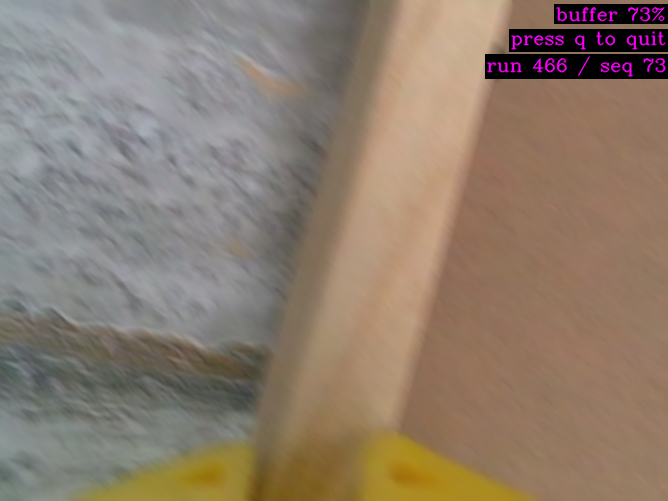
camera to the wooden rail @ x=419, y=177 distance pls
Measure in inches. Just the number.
3.7
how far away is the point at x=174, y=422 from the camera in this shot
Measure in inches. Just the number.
3.9
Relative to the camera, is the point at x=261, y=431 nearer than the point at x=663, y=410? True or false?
true
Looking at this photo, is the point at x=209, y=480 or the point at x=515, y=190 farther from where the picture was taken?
point at x=515, y=190
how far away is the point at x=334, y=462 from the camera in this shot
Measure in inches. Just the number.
3.7
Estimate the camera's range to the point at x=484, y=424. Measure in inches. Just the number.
4.5
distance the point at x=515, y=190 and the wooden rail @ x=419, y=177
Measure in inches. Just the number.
0.9
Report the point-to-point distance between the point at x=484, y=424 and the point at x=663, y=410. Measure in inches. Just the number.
1.3
